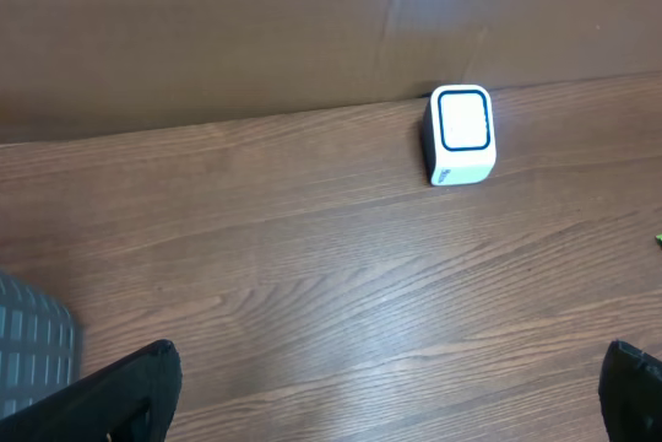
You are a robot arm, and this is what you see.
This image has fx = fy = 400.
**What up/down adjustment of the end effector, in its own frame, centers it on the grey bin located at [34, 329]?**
It's 17.5 centimeters down in the gripper's frame.

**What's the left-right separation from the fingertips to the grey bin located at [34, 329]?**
Should be 32.1 centimeters to the left.

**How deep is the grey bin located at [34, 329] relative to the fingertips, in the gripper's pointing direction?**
Approximately 20.8 centimeters.

